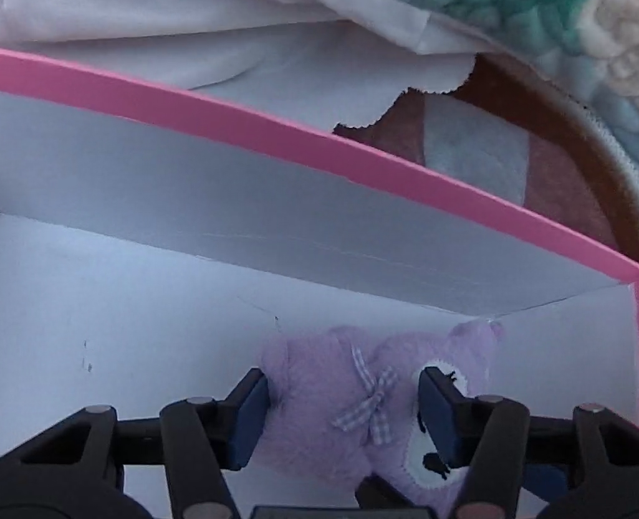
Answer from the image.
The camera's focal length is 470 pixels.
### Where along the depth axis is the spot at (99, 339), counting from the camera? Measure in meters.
Measured from the camera, the spot at (99, 339) is 0.171 m away.

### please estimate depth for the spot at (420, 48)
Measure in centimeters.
The estimated depth of the spot at (420, 48) from the camera is 15.3 cm.

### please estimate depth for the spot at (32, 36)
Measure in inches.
The camera sees the spot at (32, 36) at a depth of 5.1 in.

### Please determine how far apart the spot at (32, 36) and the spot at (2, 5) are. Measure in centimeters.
The spot at (32, 36) and the spot at (2, 5) are 1.9 cm apart.

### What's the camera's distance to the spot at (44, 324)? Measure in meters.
The estimated depth of the spot at (44, 324) from the camera is 0.163 m.

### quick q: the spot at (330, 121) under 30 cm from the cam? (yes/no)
yes

